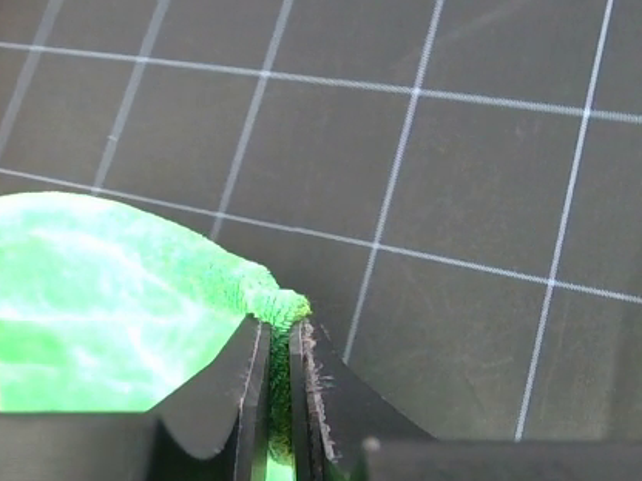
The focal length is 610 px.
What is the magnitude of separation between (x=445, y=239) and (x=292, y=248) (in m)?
0.097

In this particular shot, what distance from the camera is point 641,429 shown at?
0.321 metres

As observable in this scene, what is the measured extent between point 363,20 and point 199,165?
153mm

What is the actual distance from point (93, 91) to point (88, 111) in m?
0.017

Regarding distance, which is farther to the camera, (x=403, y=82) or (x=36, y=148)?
(x=36, y=148)

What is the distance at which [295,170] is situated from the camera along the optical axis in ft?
1.338

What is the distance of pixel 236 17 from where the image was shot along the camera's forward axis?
1.487 feet

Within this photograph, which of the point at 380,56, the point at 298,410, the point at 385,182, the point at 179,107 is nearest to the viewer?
the point at 298,410

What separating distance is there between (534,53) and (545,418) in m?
0.225

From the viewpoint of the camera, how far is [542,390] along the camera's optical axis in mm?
337

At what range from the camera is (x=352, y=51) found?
1.386 feet

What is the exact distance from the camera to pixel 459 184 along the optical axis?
380 mm

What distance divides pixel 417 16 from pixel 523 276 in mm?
192

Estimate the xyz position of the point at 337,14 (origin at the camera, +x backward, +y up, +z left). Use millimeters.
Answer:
(-434, 160, -11)

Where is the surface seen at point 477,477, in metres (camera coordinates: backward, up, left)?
(-0.033, -0.013, -0.008)

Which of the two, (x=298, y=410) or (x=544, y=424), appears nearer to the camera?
(x=298, y=410)

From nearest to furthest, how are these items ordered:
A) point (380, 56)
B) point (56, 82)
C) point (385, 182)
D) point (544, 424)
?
point (544, 424), point (385, 182), point (380, 56), point (56, 82)

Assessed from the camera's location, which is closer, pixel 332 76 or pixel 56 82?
pixel 332 76

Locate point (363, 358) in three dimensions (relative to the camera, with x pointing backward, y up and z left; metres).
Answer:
(-0.364, -0.071, -0.025)

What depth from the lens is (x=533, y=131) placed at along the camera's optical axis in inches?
14.90

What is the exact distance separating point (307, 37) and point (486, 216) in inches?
7.14

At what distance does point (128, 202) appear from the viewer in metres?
0.431

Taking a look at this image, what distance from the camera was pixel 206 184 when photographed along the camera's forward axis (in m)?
0.421
